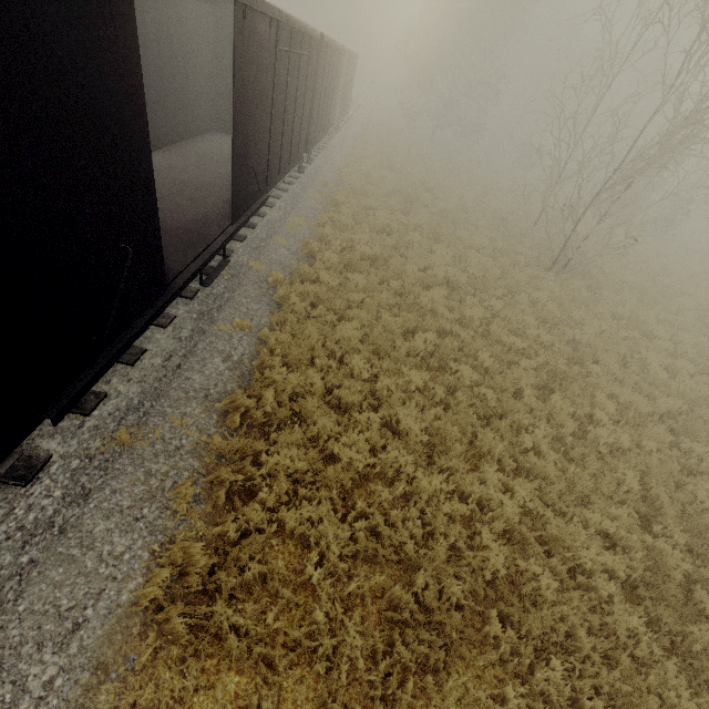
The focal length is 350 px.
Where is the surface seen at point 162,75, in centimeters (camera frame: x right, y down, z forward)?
(-507, -734, 934)

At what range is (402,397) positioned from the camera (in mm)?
6879

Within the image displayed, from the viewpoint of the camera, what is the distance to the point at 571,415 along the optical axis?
7.57 meters

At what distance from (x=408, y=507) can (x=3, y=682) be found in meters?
4.45

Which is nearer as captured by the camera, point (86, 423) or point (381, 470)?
point (86, 423)

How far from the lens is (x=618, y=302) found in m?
13.5

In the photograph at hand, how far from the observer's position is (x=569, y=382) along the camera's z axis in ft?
28.7

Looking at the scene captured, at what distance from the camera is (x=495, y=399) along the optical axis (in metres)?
7.33

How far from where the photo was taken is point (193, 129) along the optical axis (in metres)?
11.6

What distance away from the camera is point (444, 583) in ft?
14.8

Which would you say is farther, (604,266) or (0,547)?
(604,266)

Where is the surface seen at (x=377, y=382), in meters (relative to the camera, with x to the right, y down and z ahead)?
(0.45, 0.56, 7.00)

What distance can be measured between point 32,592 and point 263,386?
378 centimetres

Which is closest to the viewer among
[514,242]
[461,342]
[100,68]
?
[100,68]

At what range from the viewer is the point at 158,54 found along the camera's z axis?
902 centimetres

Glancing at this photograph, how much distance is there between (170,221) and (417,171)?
840 inches

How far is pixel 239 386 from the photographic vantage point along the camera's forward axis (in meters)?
6.09

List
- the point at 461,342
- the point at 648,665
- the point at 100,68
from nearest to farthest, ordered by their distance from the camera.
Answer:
the point at 100,68, the point at 648,665, the point at 461,342

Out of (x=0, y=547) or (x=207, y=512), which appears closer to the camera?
(x=0, y=547)

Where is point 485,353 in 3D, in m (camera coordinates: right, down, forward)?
(3.03, -0.01, 8.17)

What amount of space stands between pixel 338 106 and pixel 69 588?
33469mm

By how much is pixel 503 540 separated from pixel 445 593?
1490 mm
